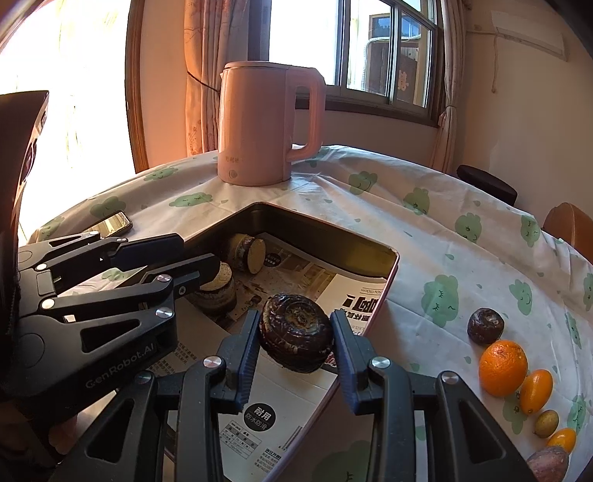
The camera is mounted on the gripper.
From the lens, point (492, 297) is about 0.196 m away.
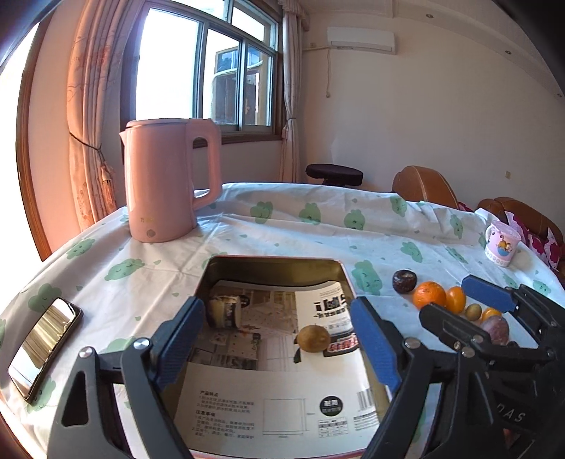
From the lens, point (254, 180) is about 1.971 m away.
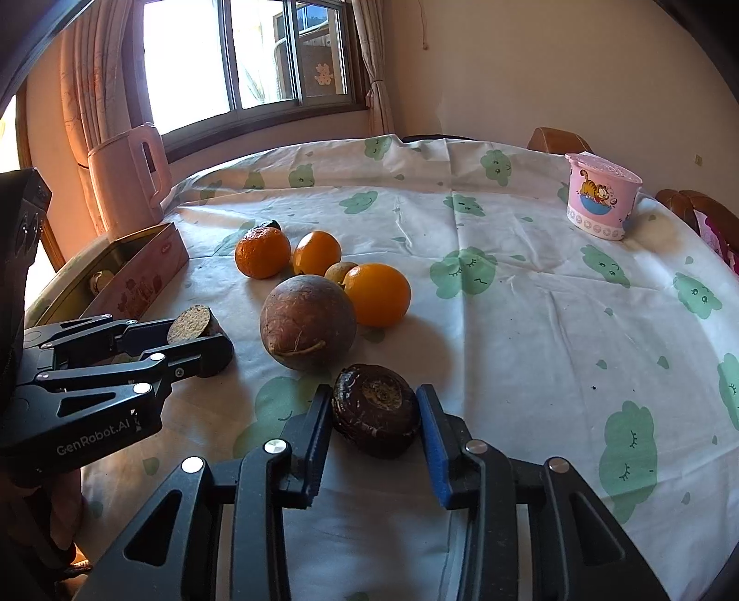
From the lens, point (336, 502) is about 0.095 m away.
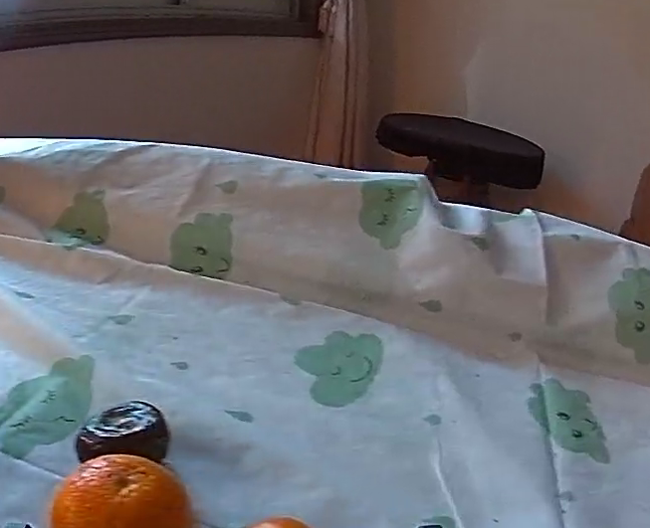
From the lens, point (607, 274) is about 0.373 m away.
